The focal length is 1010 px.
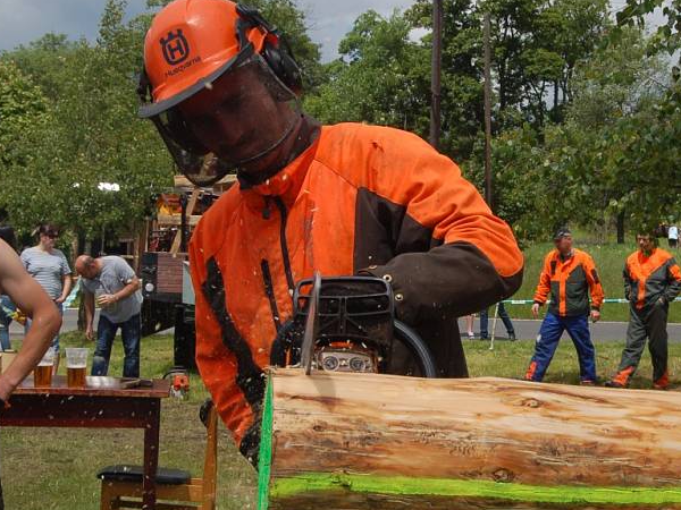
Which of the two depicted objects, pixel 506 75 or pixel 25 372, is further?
pixel 506 75

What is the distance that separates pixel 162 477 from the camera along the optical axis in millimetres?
5360

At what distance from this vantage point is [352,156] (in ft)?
8.57

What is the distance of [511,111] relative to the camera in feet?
136

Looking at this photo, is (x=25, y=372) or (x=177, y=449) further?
(x=177, y=449)

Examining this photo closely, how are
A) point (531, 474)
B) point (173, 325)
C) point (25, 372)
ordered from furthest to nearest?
point (173, 325) > point (25, 372) > point (531, 474)

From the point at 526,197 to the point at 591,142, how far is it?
1.74 m

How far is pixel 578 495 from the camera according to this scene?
1.92m

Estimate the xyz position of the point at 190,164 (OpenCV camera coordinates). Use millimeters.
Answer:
(-431, -259, 2898)

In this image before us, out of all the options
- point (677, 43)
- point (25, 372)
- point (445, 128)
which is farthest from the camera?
point (445, 128)

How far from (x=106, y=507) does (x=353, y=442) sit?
3771 mm

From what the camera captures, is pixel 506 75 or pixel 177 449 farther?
pixel 506 75

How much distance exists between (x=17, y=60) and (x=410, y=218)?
76595 millimetres

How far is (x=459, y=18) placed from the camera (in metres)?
41.1

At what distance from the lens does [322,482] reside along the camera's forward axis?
1.85 metres

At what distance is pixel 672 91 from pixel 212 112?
564cm

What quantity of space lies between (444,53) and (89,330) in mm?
29514

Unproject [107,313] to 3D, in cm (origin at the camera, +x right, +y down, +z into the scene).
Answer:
(-245, 61, 1058)

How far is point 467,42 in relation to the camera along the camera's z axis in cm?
3924

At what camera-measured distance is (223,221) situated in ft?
9.28

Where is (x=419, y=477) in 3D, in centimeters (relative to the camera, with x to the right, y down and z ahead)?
(15, 42, 187)

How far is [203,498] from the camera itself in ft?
17.3

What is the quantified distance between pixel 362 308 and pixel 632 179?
242 inches
